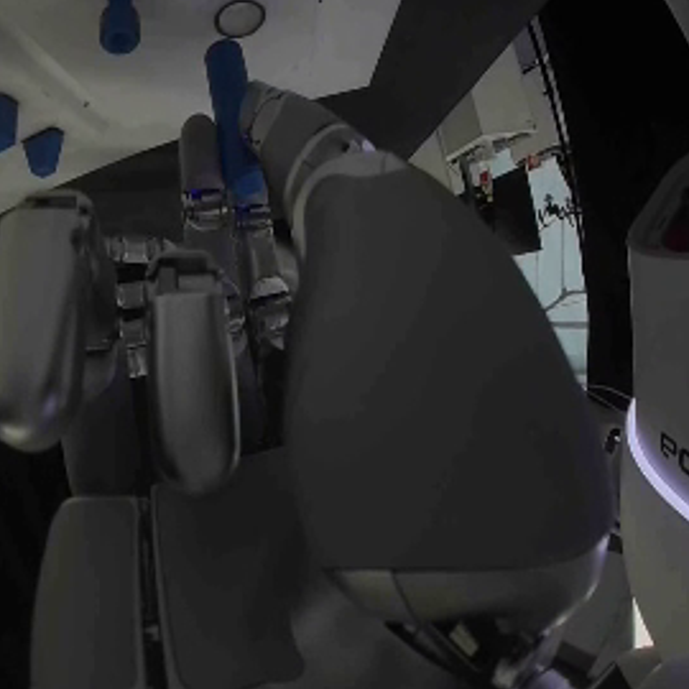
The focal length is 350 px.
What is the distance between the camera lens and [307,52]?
0.496 ft

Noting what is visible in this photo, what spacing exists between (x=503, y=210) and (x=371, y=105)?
1.633m

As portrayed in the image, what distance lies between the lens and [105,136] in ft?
0.510

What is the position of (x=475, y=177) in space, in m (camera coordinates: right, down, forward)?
(0.710, -0.679, 1.647)

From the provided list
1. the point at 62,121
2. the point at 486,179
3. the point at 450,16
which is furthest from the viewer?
the point at 486,179

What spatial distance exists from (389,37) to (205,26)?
0.114m

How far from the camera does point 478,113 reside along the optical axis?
4.385 feet

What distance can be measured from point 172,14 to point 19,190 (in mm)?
181

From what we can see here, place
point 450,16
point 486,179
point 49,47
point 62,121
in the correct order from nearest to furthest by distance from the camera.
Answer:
point 49,47, point 62,121, point 450,16, point 486,179

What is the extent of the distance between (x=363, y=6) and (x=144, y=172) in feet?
0.656

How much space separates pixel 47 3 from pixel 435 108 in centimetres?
33.5

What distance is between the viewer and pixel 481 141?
4.736 feet

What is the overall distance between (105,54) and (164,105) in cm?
5.6

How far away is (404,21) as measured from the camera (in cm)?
15.5

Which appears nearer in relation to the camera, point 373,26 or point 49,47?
point 49,47

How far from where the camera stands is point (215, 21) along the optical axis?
10.5 centimetres

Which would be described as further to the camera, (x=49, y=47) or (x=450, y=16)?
(x=450, y=16)

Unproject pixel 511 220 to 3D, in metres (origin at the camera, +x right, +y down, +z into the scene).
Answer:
(0.874, -0.474, 1.609)

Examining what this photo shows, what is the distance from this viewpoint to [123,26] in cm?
7.0

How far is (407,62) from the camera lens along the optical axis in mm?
203

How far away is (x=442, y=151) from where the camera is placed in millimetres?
1550

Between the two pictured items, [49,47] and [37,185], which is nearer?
[49,47]

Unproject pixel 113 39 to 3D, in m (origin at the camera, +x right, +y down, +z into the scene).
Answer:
(-0.072, -0.070, 0.071)
